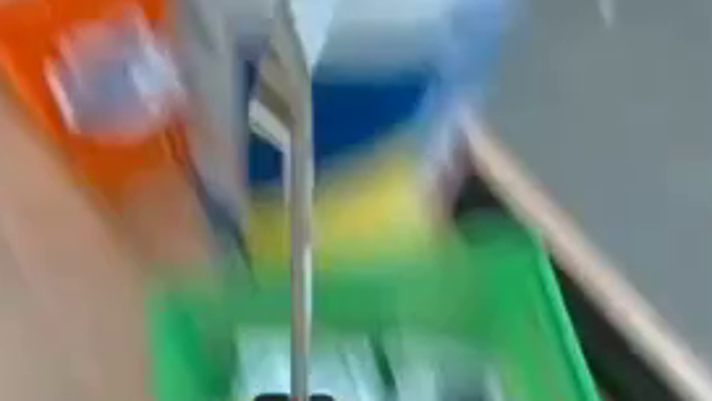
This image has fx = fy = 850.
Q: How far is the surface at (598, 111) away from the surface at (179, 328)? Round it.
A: Looks like 1.39 m.
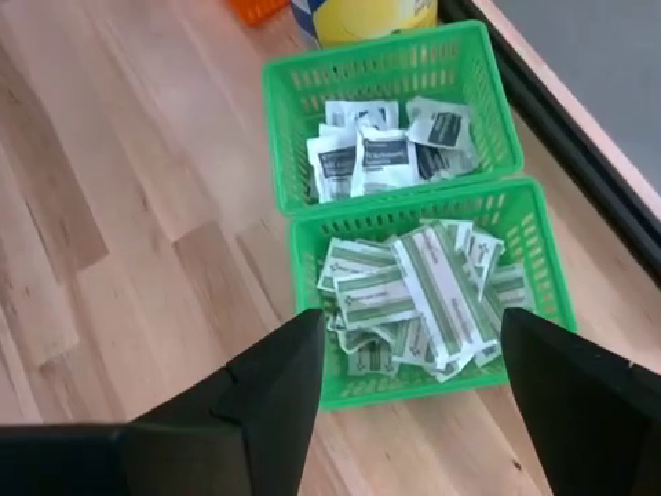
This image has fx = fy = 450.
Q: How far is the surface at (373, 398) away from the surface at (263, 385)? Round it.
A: Looks like 0.18 m.
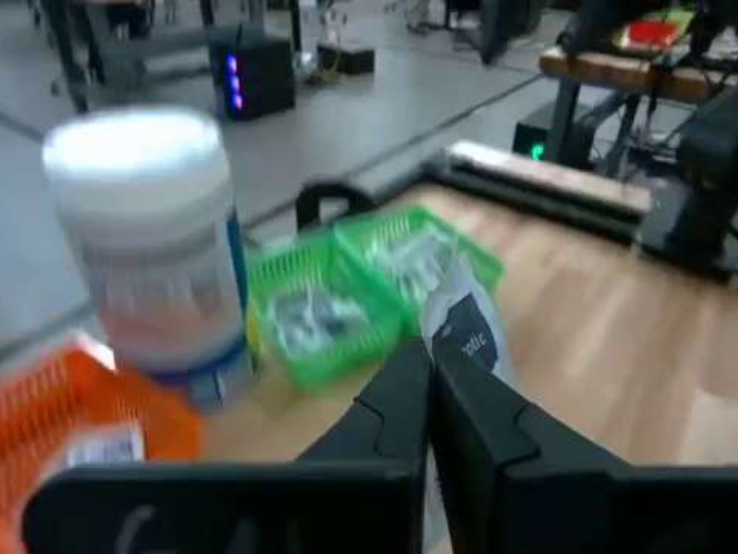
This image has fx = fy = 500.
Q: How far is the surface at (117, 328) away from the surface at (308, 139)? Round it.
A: Looks like 3.11 m.
